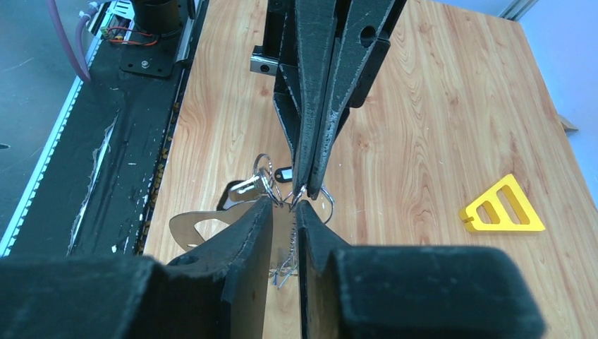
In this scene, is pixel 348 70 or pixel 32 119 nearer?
pixel 348 70

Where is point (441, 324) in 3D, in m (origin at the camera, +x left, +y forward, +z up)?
(-0.014, 0.029, -0.015)

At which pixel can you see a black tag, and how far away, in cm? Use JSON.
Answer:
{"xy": [284, 173], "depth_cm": 41.7}

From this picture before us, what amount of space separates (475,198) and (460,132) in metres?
0.122

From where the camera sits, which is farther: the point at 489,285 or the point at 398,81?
the point at 398,81

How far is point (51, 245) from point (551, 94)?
901 millimetres

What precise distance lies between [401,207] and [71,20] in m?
0.562

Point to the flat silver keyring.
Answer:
[201,224]

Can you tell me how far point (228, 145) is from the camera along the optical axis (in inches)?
16.55

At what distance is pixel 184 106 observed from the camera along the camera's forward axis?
16.98 inches

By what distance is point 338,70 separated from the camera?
0.141 meters

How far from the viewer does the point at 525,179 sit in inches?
20.18

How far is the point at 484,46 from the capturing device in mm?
653

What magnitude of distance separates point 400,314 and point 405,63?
0.618m

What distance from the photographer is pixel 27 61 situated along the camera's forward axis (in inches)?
15.91

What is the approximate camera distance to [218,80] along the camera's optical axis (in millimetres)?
464

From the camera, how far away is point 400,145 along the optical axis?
0.486 metres

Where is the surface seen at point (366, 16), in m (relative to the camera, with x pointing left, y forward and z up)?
(-0.032, 0.137, 0.069)

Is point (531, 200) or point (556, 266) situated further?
point (531, 200)
